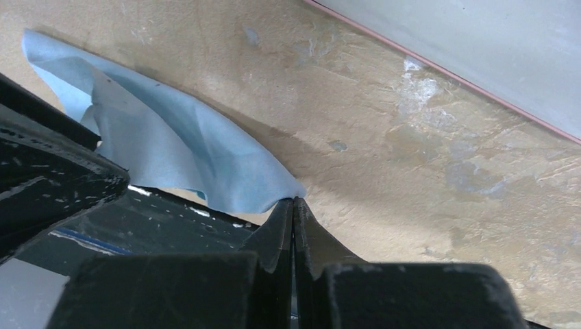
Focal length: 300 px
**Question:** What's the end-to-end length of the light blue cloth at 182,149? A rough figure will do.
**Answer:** Around 14cm long.

